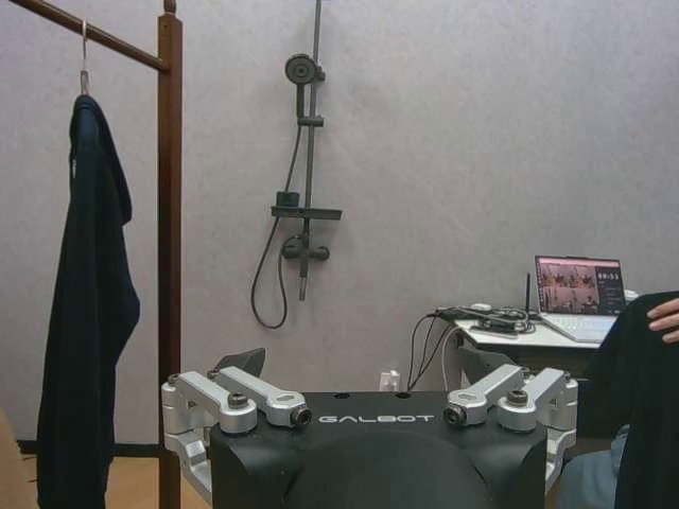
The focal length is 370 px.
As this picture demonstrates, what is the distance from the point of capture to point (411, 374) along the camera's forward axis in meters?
1.56

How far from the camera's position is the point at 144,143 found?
145.2 centimetres

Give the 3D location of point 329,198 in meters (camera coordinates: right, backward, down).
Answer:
(0.003, -1.499, -0.229)

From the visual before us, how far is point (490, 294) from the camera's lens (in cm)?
154.4

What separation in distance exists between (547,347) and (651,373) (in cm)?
52.0

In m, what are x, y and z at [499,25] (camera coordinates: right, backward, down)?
(0.676, -1.453, -0.911)

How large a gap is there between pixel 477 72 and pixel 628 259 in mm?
1009

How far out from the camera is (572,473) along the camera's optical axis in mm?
986

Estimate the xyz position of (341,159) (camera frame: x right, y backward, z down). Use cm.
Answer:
(5.0, -148.6, -38.4)

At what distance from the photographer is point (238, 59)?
4.714ft

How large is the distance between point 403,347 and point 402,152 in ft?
2.63

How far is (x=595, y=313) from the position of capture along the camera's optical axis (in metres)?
1.36

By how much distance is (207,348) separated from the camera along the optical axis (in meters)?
1.53

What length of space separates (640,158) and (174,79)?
1778mm

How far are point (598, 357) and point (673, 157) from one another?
1344mm

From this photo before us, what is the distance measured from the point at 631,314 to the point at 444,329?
0.88m

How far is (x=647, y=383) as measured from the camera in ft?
2.07

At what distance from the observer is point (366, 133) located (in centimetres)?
147.9
